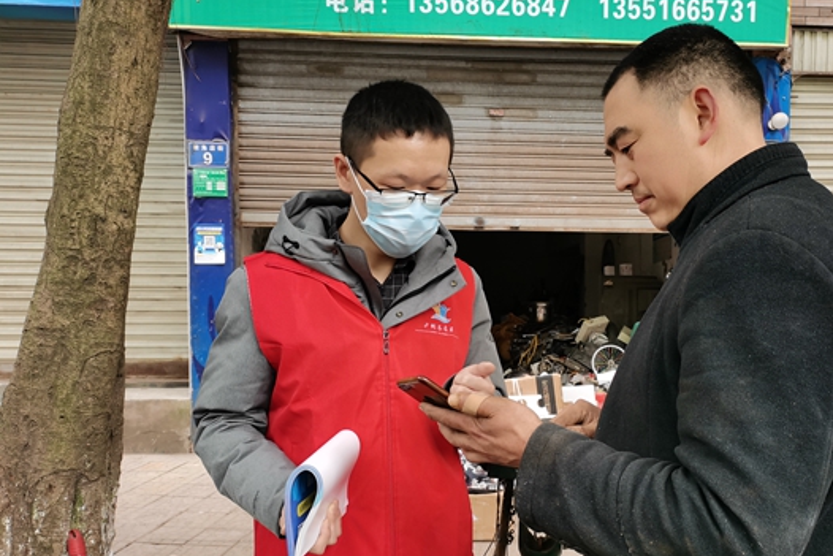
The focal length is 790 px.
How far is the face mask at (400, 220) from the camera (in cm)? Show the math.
Edge pixels: (361, 192), (451, 192)
Physical span ≈ 14.6 cm
Apparent span = 451 - 361 = 90 px
Depth = focal length · physical span / apparent span = 790 · 14.6 / 90 = 128.2 cm
